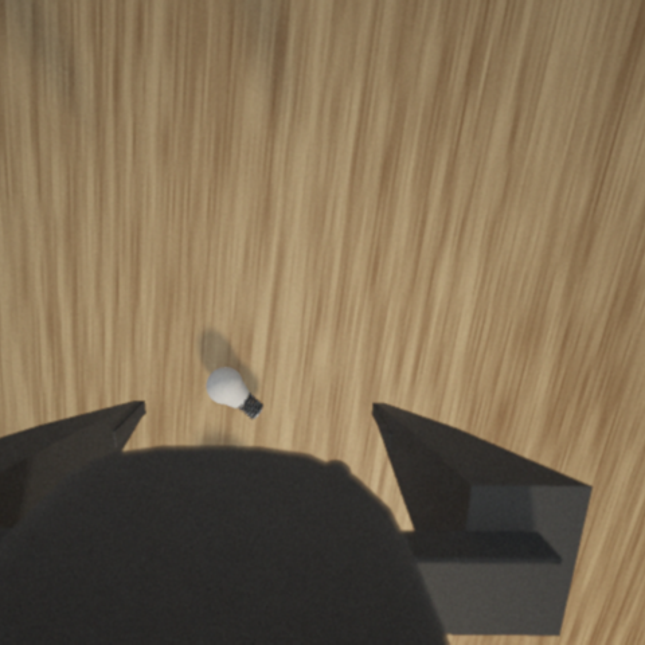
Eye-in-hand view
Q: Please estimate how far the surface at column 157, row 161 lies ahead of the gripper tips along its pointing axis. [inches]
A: The surface at column 157, row 161: 3.2 in.
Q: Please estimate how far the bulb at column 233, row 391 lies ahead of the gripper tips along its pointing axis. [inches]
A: The bulb at column 233, row 391: 2.4 in.
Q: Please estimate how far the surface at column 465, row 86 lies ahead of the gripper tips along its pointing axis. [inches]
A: The surface at column 465, row 86: 3.2 in.
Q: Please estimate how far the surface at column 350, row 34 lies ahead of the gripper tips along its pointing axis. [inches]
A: The surface at column 350, row 34: 3.2 in.
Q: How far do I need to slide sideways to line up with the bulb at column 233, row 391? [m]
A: Roughly 0.020 m to the left for the bulb at column 233, row 391.
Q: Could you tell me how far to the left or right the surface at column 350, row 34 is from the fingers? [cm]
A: Around 4.1 cm to the right.
